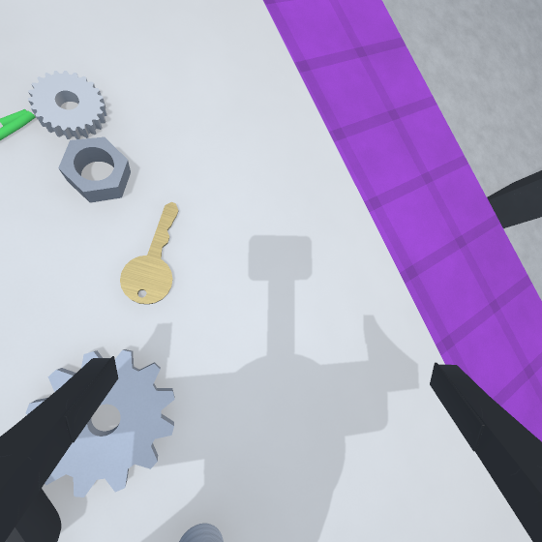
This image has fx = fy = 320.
**Question:** Lining up with pixel 240,462 — what's the left/right and up/down move for the gripper?
[A] left 1.6 centimetres / down 7.8 centimetres [B] left 1.6 centimetres / up 7.8 centimetres
**Answer:** [A]

**Question:** Is the robot's tool lined up with the key seen at 151,265, allowing 5 centimetres of error?
[A] No [B] Yes
**Answer:** [A]

**Question:** What distance separates the nut seen at 89,155 from the camera?
[A] 9.4 centimetres [B] 15.5 centimetres [C] 25.6 centimetres
**Answer:** [B]

**Question:** What distance along the pointing axis separates the jaws from the key seen at 151,265?
[A] 3.7 centimetres [B] 10.7 centimetres [C] 6.3 centimetres [D] 2.2 centimetres
**Answer:** [C]

**Question:** wrist view, fingers at the gear seen at 125,437, up or down?
[A] down [B] up
**Answer:** [A]

**Question:** Robot self-check: advance 5.7 centimetres in gripper direction; still short of the gear seen at 61,94?
[A] Yes [B] No
**Answer:** [A]

**Question:** To get my fingers lined up with the nut seen at 89,155, which way and how far do I move sideways?
[A] right 9.0 centimetres [B] left 9.0 centimetres
**Answer:** [B]

